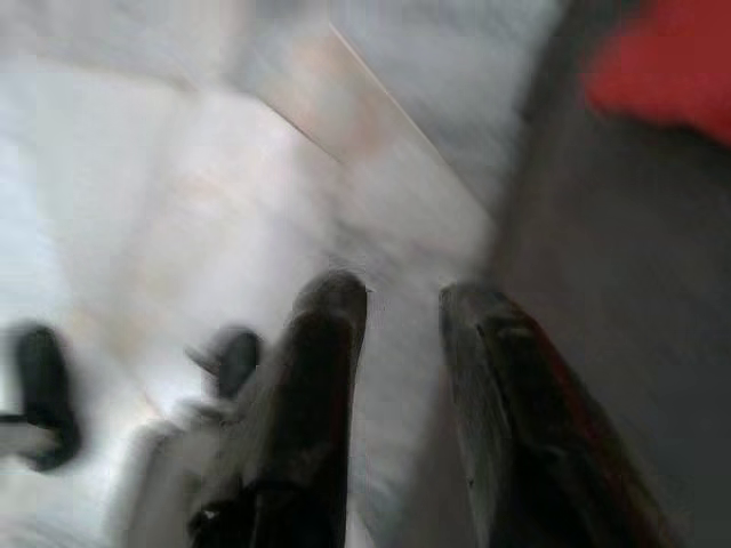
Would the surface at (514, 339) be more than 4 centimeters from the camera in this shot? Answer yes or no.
yes

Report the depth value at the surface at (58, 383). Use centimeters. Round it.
about 63 centimeters

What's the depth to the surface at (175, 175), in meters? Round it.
about 0.63 meters

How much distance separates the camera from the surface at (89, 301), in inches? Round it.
about 24 inches

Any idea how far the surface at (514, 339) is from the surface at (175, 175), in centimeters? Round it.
about 64 centimeters

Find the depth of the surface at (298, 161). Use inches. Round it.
about 26 inches

